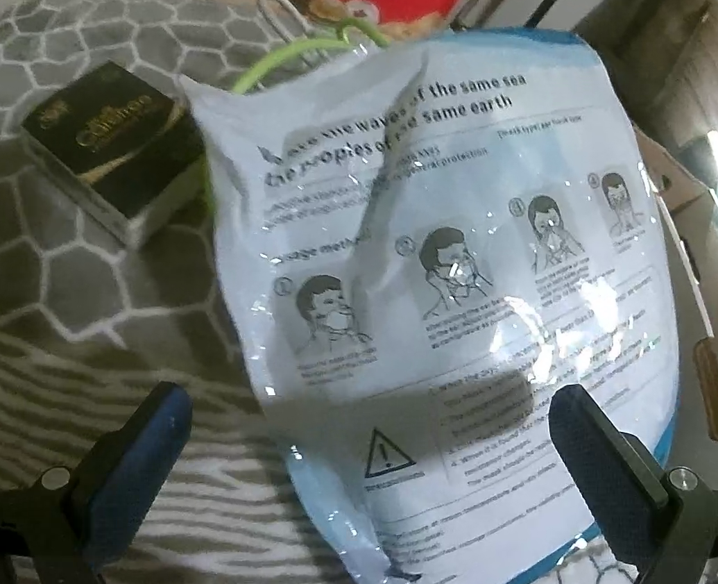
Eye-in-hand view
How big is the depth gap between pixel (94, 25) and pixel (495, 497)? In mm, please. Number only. 62
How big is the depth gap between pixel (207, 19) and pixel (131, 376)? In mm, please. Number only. 90
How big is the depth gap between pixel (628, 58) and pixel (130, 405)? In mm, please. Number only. 668
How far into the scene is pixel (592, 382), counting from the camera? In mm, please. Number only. 126
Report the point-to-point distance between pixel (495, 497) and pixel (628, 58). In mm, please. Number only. 1116
